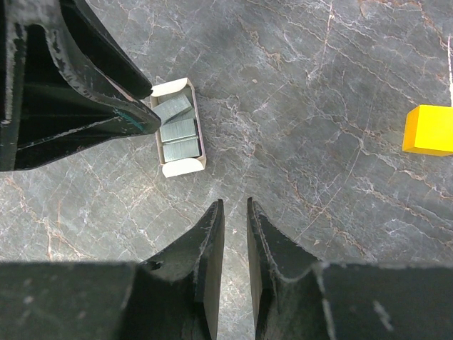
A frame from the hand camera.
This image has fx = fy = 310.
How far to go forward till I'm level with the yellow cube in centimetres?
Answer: 5.1 cm.
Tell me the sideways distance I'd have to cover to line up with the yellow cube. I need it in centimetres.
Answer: Right 11.5 cm.
